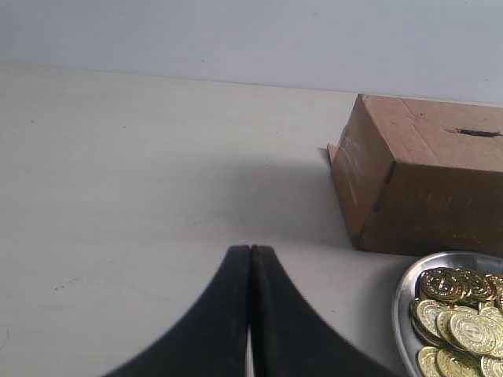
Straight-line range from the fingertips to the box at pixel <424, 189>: 25.0 cm.
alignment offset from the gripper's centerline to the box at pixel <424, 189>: Right: 14.3 cm; down: 5.6 cm.
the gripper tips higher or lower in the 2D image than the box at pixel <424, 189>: Lower.
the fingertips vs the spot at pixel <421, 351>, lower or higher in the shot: Higher.
